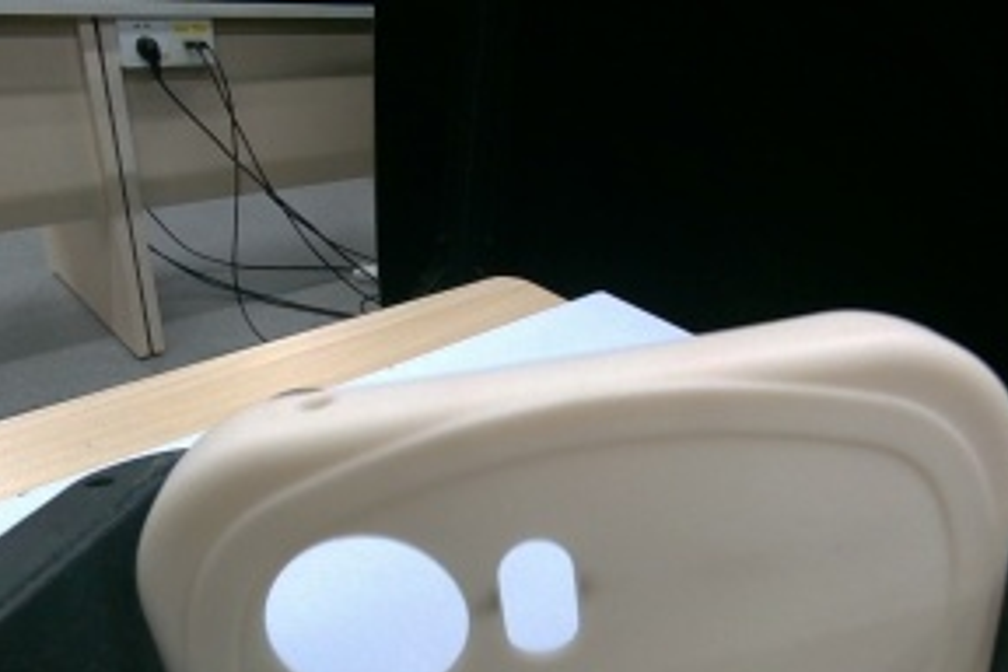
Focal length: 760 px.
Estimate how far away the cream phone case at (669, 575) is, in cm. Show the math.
Actual size ≈ 8.3 cm
Opposite edges: (141, 575), (1002, 575)
Size in the image = 1002 - 141 = 861 px
Distance = focal length * actual size / size in the image = 760 * 8.3 / 861 = 7.3 cm
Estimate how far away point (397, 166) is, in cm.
132.8
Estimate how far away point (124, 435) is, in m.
0.41
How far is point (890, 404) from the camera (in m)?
0.07
